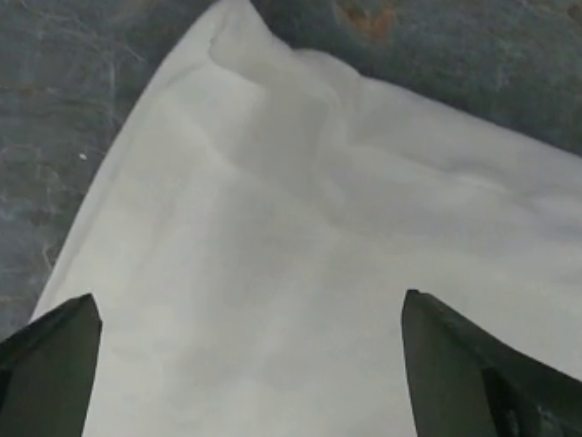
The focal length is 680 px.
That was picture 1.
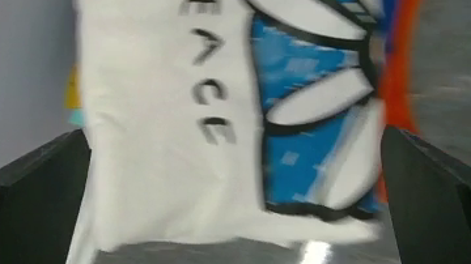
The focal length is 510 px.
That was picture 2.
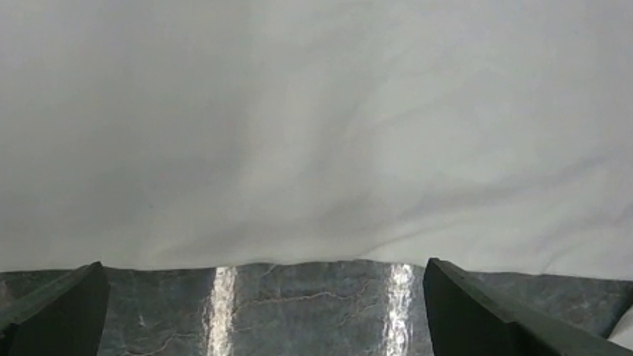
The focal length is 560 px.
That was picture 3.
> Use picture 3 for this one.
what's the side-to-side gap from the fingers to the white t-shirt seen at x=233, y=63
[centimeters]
Roughly 1.2 centimetres to the left.
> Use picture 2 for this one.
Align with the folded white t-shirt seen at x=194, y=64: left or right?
Looks like left.
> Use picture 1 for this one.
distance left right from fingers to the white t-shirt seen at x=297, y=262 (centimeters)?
My estimate is 1.6 centimetres to the right.
